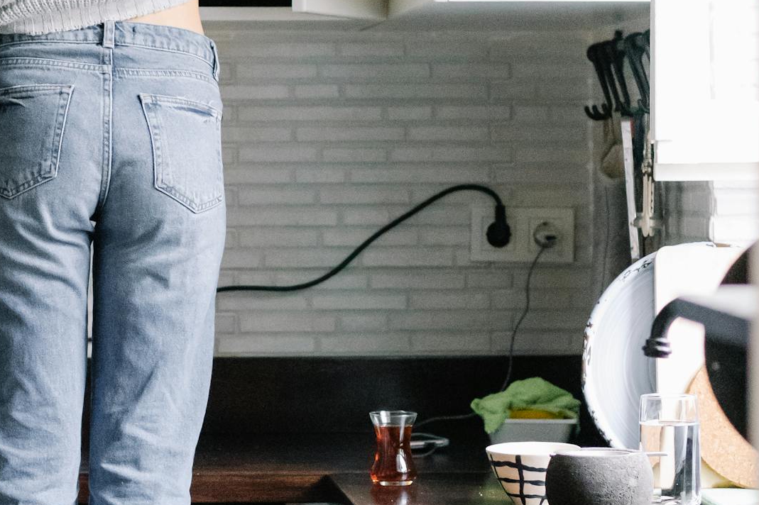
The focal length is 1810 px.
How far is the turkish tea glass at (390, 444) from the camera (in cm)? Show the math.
Opposite edges: (393, 409), (392, 488)
Real size ~ 11.0 cm
Size in pixels = sqrt((393 - 392)**2 + (488 - 409)**2) = 79 px
Depth = focal length * real size / size in pixels = 1810 * 11.0 / 79 = 252.0 cm
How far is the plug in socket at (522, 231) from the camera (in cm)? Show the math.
Opposite edges: (471, 233), (575, 236)
Real size ~ 17.8 cm
Size in pixels = sqrt((575 - 471)**2 + (236 - 233)**2) = 104 px
Depth = focal length * real size / size in pixels = 1810 * 17.8 / 104 = 309.8 cm
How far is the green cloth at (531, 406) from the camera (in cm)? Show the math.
Opposite edges: (474, 412), (576, 398)
Real size ~ 15.1 cm
Size in pixels = sqrt((576 - 474)**2 + (412 - 398)**2) = 103 px
Depth = focal length * real size / size in pixels = 1810 * 15.1 / 103 = 265.3 cm
